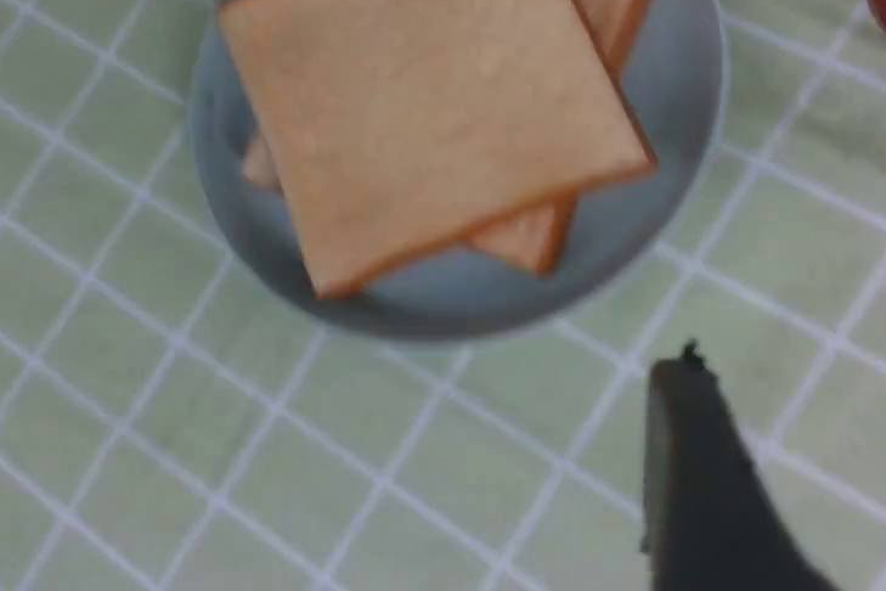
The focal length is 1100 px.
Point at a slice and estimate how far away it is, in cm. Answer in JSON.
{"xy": [440, 108], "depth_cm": 35.4}
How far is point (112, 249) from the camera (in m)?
0.430
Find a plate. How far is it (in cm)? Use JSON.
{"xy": [456, 297], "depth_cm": 37.1}
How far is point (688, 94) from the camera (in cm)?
34.6
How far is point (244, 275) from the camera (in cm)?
40.8
